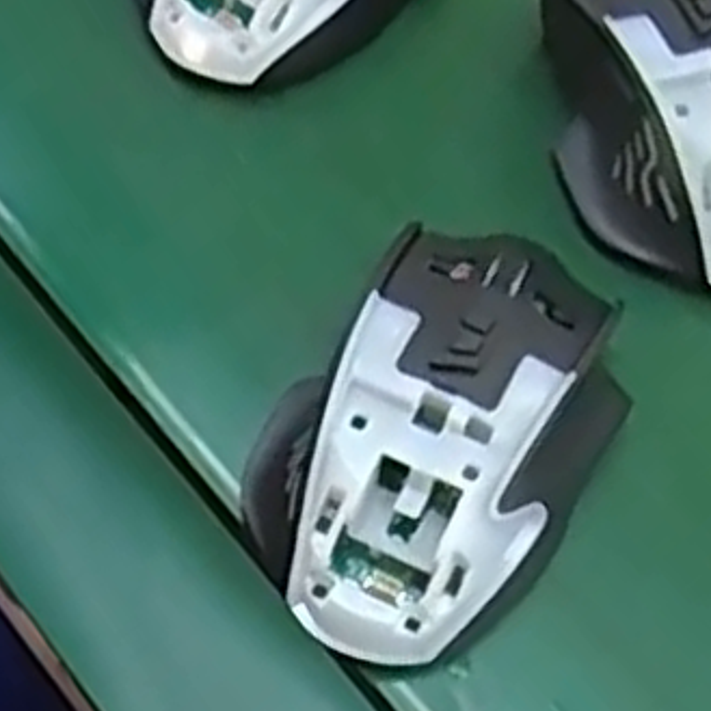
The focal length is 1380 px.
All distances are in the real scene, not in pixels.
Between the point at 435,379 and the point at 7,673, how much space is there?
35.9cm

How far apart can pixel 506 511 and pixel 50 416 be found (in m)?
0.118

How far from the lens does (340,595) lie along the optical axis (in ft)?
1.038

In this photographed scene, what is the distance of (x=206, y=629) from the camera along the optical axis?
313 millimetres

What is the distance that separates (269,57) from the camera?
401 mm

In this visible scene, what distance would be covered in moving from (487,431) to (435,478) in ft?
0.052

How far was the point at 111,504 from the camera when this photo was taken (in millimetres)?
333

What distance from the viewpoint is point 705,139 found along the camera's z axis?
1.223 feet

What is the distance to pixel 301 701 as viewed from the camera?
0.995 ft

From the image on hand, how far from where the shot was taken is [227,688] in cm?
30.5

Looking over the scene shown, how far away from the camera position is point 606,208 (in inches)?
15.07

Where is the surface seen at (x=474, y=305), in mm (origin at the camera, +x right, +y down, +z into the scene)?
(28, -11, 329)

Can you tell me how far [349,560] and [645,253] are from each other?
121mm

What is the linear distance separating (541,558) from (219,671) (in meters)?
0.080

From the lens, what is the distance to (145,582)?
12.64 inches

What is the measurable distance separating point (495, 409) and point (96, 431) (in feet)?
0.331

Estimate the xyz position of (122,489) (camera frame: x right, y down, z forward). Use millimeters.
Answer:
(-57, 33, 334)

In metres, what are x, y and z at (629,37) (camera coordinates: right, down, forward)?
(0.072, -0.084, 0.380)
